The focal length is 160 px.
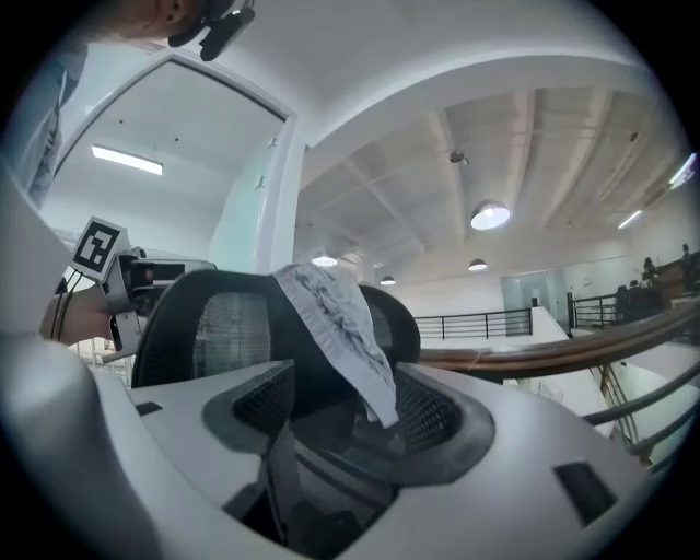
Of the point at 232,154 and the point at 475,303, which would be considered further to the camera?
the point at 475,303

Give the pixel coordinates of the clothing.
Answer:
[339, 311]

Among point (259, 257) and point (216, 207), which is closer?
point (259, 257)

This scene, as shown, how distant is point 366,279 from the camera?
3672mm

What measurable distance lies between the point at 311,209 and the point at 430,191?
2.482 metres

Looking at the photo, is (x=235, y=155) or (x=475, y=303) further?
(x=475, y=303)

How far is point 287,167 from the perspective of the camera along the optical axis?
2.348 feet

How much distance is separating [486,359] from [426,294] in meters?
5.372

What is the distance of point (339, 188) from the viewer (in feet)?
9.067

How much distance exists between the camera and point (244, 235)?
0.675 meters

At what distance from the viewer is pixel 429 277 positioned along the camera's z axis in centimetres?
514.3

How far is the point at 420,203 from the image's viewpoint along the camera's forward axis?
10.750 ft

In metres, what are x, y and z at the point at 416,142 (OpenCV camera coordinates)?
(1.008, -2.111, 1.944)

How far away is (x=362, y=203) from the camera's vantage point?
124.08 inches

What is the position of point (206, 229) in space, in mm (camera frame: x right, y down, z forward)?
(-2751, -1035, 2512)

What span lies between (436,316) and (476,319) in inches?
49.48

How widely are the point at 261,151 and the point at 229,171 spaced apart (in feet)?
6.716

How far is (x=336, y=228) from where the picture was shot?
12.840 ft
